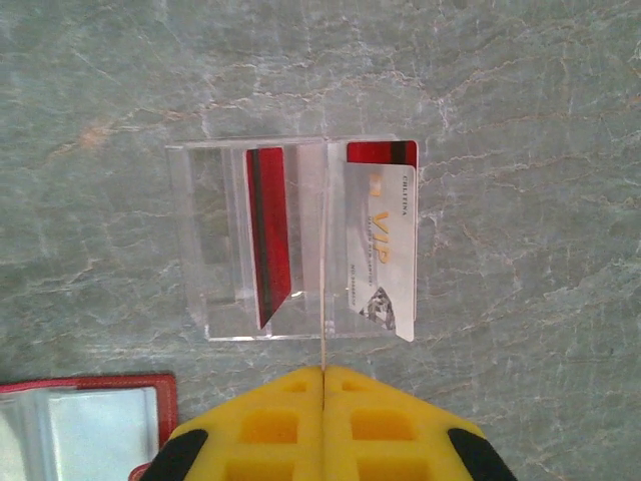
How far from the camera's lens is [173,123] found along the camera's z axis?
0.730 feet

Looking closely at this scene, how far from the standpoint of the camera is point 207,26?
8.43 inches

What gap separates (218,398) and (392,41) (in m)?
0.256

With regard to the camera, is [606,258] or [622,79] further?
[606,258]

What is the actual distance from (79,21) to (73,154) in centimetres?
6.9

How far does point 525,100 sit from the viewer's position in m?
0.256

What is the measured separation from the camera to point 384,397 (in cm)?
7.4

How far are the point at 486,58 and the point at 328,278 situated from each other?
17.2cm

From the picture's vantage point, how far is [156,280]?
241 millimetres

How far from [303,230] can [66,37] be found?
16.5 centimetres

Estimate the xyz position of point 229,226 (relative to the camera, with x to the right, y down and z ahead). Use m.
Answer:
(-0.058, -0.006, 0.241)

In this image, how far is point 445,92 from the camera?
245mm

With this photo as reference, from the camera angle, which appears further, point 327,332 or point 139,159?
point 327,332

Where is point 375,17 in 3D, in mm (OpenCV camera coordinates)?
(30, -129, 228)

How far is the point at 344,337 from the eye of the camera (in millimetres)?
272

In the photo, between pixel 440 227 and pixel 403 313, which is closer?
pixel 403 313

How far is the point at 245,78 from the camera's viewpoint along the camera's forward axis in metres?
0.224
